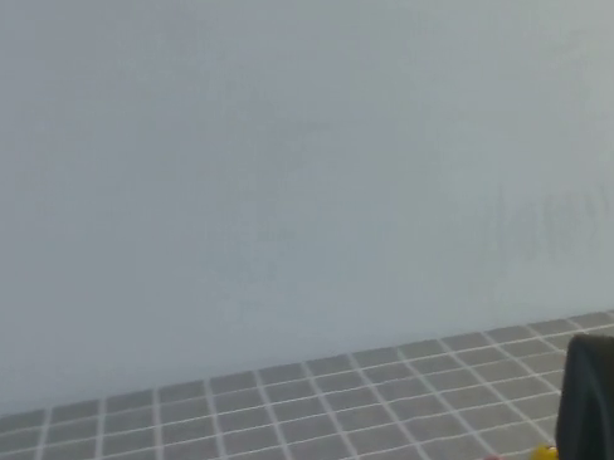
how far away is point x=276, y=387 from point x=271, y=120
Options: 23.3 centimeters | 48.4 centimeters | 5.4 centimeters | 11.2 centimeters
23.3 centimeters
How far into the scene is point x=403, y=347, counting from the camera?
Options: 28.6 centimeters | 72.9 centimeters | 116.5 centimeters | 45.7 centimeters
72.9 centimeters
What is the distance between the camera and point x=271, y=120?
Options: 121.2 centimeters | 36.1 centimeters | 19.7 centimeters | 66.2 centimeters
66.2 centimeters
distance from camera to point x=276, y=387?
Options: 251.2 centimeters | 34.6 centimeters | 129.7 centimeters | 67.0 centimeters
67.0 centimeters
Give me the depth of point x=545, y=89.
Options: 316.5 centimeters | 150.3 centimeters | 71.4 centimeters | 666.3 centimeters
71.4 centimeters
How far from the camera would you say point x=48, y=206 is?
Options: 23.7 centimeters | 63.8 centimeters | 38.9 centimeters | 104.7 centimeters
63.8 centimeters
Say whether point x=540, y=356 is located less than 100 centimeters from the camera that shot this.
Options: Yes | No
Yes
Tell me how far it is between point x=540, y=356 and point x=486, y=123.
Options: 11.3 centimeters | 21.8 centimeters
21.8 centimeters
